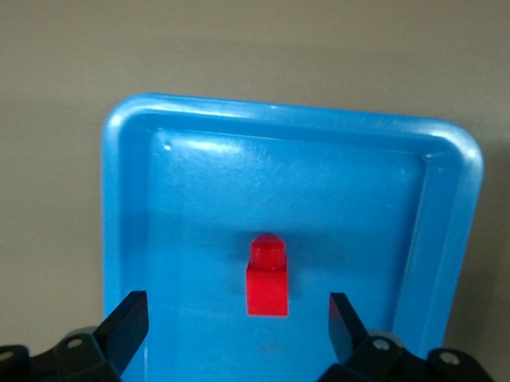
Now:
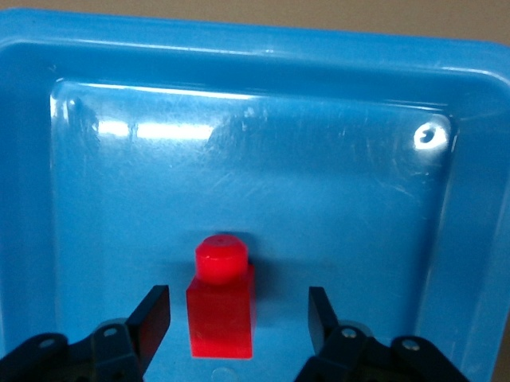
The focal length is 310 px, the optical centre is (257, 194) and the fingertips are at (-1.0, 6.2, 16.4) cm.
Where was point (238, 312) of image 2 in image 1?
[278, 287]
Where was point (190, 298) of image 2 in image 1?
[248, 276]
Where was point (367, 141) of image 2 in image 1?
[365, 172]
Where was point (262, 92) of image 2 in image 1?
[295, 141]
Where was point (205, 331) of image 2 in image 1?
[257, 298]
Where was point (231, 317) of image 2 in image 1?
[274, 290]
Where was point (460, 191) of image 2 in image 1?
[428, 207]
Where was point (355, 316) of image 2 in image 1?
[356, 294]
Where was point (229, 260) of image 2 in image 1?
[273, 252]
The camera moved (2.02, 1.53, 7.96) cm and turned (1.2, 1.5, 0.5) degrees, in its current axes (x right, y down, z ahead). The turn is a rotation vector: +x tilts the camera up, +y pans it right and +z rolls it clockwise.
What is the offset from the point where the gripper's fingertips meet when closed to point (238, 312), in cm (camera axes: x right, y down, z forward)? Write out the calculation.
In image 1: (278, 287)
Lens distortion: small
With the camera's turn undone = (278, 287) rotated by (-1.2, -1.5, -0.5) degrees = (271, 294)
Parallax in x = 271 − 238 = 33 px
Pixels from centre = 271 − 257 = 14 px
Depth = (focal length × move right − pixels from centre × move ahead) ÷ parallax = (310 × 2.02 − 14 × 7.96) ÷ 33 = (626.2 − 111.44) ÷ 33 = 514.76 ÷ 33 = 15.6 cm
Right of the camera = (x − centre x) × depth ÷ focal length = (238 − 257) × 15.6 ÷ 310 = -1.0 cm
Down from the camera = (y − centre y) × depth ÷ focal length = (312 − 194) × 15.6 ÷ 310 = 5.9 cm
Offset = (right, down, depth) − fingertips = (-1.0, 5.9, 15.6) − (-1.0, 6.2, 16.4) = (0.0, -0.3, -0.8) cm
Is that point where the fingertips would close? yes
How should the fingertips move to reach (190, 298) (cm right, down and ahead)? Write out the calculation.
In image 1: (248, 276)
Lens distortion: small
With the camera's turn undone = (248, 276) rotated by (-1.2, -1.5, -0.5) degrees = (241, 283)
Parallax in x = 241 − 190 = 51 px
Pixels from centre = 241 − 257 = -16 px
Depth = (focal length × move right − pixels from centre × move ahead) ÷ parallax = (310 × 2.02 − (-16) × 7.96) ÷ 51 = (626.2 − (-127.36)) ÷ 51 = 753.56 ÷ 51 = 14.8 cm
Right of the camera = (x − centre x) × depth ÷ focal length = (190 − 257) × 14.8 ÷ 310 = -3.2 cm
Down from the camera = (y − centre y) × depth ÷ focal length = (298 − 194) × 14.8 ÷ 310 = 5.0 cm
Offset = (right, down, depth) − fingertips = (-3.2, 5.0, 14.8) − (-1.0, 6.2, 16.4) = (-2.2, -1.2, -1.6) cm
Is that point where the fingertips would close? maybe
